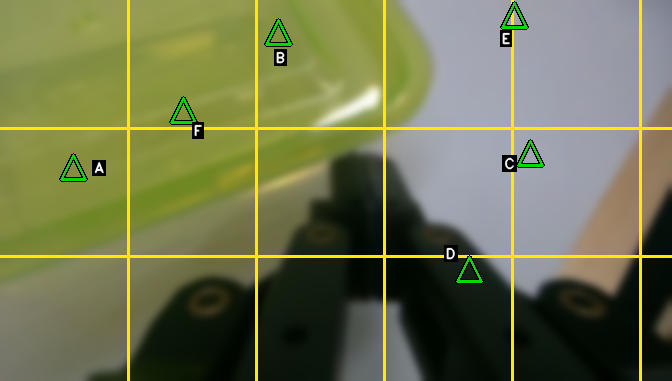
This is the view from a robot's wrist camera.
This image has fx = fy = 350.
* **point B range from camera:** 14.9 cm.
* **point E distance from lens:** 17.9 cm.
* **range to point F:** 12.5 cm.
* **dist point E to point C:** 8.3 cm.
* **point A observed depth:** 10.8 cm.
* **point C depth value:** 14.8 cm.
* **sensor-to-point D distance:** 6.4 cm.
